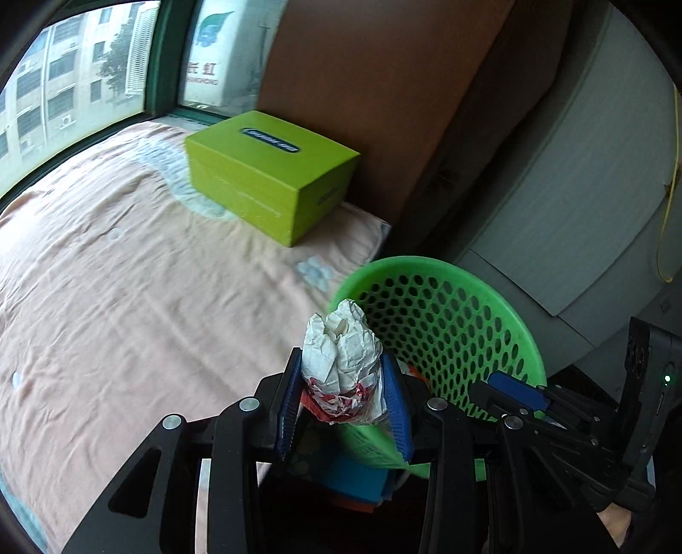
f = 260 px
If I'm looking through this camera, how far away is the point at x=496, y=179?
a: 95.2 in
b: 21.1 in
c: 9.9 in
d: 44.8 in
b
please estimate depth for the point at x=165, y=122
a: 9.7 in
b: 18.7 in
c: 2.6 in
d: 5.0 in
b
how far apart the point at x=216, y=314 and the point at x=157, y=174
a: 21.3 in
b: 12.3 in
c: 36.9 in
b
